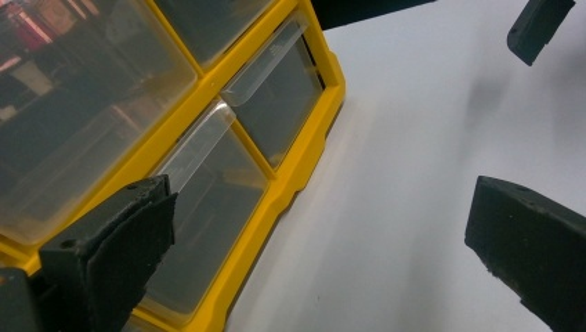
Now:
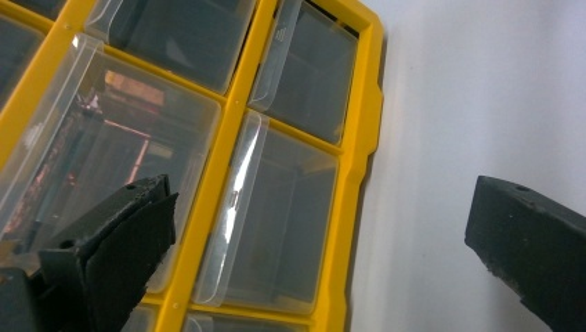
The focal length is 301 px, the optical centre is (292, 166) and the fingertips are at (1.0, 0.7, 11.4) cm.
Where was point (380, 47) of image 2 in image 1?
[338, 107]
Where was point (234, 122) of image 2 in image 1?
[202, 100]
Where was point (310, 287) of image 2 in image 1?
[193, 298]
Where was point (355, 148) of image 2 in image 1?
[289, 180]
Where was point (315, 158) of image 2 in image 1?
[246, 172]
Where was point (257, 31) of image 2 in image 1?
[257, 34]
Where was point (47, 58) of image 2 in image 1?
out of view
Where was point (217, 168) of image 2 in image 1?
[163, 136]
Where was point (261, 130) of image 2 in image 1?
[223, 123]
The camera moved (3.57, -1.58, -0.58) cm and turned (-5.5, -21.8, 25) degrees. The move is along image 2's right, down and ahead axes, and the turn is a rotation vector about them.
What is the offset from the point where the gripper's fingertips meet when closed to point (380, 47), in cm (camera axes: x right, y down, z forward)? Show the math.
In image 1: (338, 107)
Lens distortion: small
Without the rotation = (338, 107) rotated by (5.5, 21.8, -25) degrees = (425, 24)
Shift in x = 425 − 380 = 45 px
Pixels from centre = 425 − 292 = 133 px
Depth = (focal length × move right − pixels from centre × move ahead) / shift = (301 × 3.57 − 133 × (-0.58)) / 45 = (1074.57 − (-77.14)) / 45 = 1151.71 / 45 = 25.6 cm
Right of the camera = (x − centre x) × depth / focal length = (380 − 292) × 25.6 / 301 = 7.5 cm
Down from the camera = (y − centre y) × depth / focal length = (47 − 166) × 25.6 / 301 = -10.1 cm
Offset = (right, down, depth) − fingertips = (7.5, -10.1, 25.6) − (1.0, 0.7, 11.4) = (6.5, -10.8, 14.2) cm
Is that point where the fingertips would close? no
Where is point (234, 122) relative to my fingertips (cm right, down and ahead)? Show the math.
In image 1: (202, 100)
Lens distortion: small
Without the rotation = (202, 100) rotated by (5.5, 21.8, -25) degrees = (290, 93)
Shift in x = 290 − 234 = 56 px
Pixels from centre = 290 − 292 = -2 px
Depth = (focal length × move right − pixels from centre × move ahead) / shift = (301 × 3.57 − (-2) × (-0.58)) / 56 = (1074.57 − 1.16) / 56 = 1073.41 / 56 = 19.2 cm
Right of the camera = (x − centre x) × depth / focal length = (234 − 292) × 19.2 / 301 = -3.7 cm
Down from the camera = (y − centre y) × depth / focal length = (122 − 166) × 19.2 / 301 = -2.8 cm
Offset = (right, down, depth) − fingertips = (-3.7, -2.8, 19.2) − (1.0, 0.7, 11.4) = (-4.7, -3.5, 7.8) cm
Is that point where the fingertips would close? no
